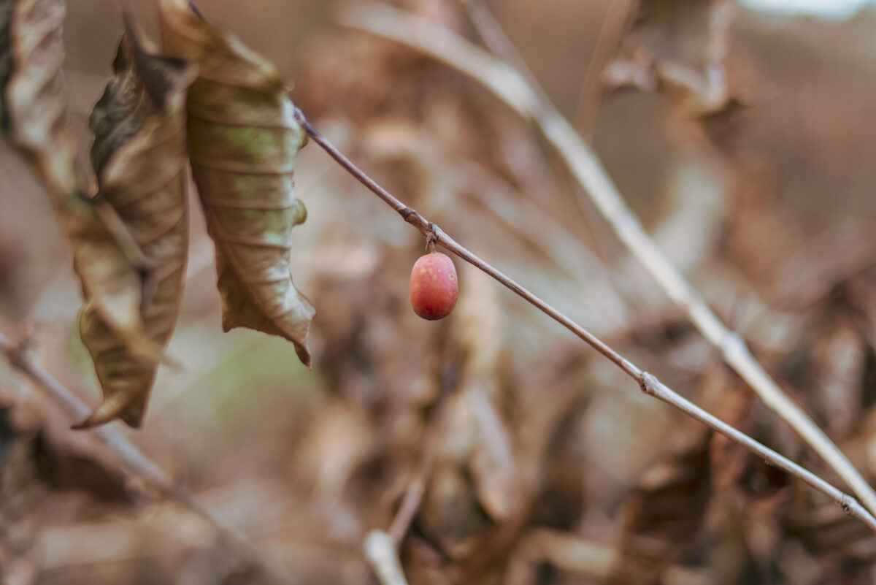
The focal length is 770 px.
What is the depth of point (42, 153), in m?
0.135
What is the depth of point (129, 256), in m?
0.141
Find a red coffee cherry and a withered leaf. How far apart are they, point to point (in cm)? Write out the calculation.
Red coffee cherry: at (433, 286), depth ≈ 16.1 cm
Withered leaf: at (141, 210), depth ≈ 14.5 cm
Gap in the image plane ≈ 5.7 cm
Depth gap = 16.1 - 14.5 = 1.6 cm
Straight-line distance = sqrt(gap in the image plane^2 + depth gap^2) = sqrt(5.7^2 + 1.6^2) = 5.9 cm
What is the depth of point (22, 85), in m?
0.140
